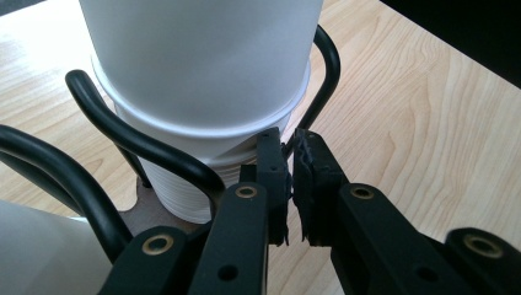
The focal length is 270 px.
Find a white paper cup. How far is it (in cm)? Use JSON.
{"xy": [202, 66], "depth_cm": 7.1}
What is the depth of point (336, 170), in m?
0.076
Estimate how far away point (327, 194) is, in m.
0.077
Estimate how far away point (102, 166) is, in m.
0.199
